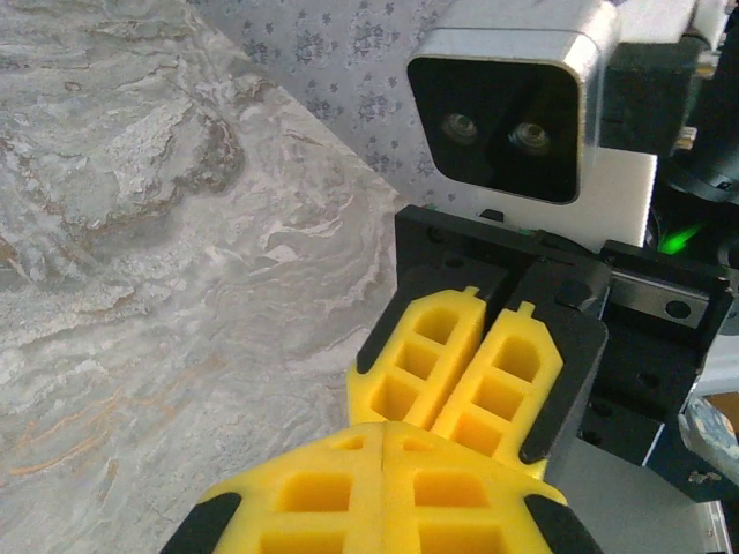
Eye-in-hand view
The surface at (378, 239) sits twenty-two inches from the camera.
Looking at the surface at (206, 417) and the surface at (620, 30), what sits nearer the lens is the surface at (620, 30).
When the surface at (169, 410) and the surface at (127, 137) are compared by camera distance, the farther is the surface at (127, 137).
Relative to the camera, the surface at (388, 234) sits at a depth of twenty-two inches.
